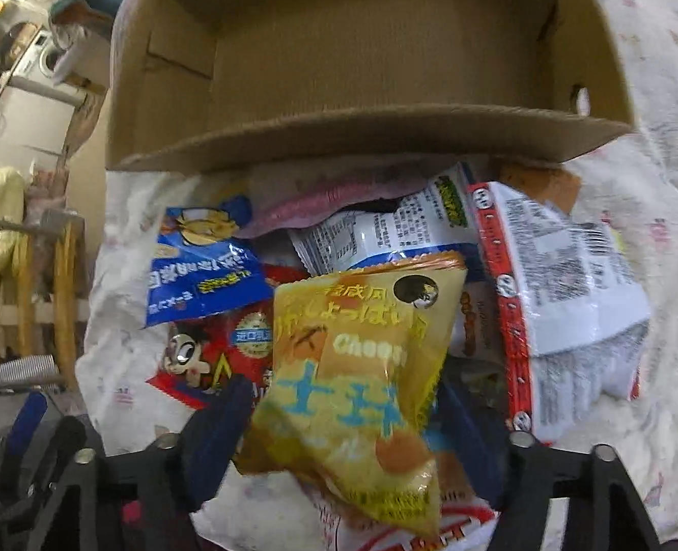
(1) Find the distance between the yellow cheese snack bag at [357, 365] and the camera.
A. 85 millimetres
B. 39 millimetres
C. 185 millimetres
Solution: A. 85 millimetres
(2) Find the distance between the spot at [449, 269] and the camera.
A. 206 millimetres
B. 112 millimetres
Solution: B. 112 millimetres
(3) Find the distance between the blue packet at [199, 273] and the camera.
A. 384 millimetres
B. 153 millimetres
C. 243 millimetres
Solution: B. 153 millimetres
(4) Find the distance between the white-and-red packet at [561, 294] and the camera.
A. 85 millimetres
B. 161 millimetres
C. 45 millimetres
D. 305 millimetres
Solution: A. 85 millimetres
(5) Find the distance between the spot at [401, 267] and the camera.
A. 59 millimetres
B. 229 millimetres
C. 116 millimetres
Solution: C. 116 millimetres
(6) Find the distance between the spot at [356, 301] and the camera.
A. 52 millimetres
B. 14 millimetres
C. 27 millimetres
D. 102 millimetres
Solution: D. 102 millimetres
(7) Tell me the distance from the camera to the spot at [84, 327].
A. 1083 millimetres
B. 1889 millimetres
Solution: A. 1083 millimetres
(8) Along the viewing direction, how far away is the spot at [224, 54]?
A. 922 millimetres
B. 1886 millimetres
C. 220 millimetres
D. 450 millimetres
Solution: C. 220 millimetres
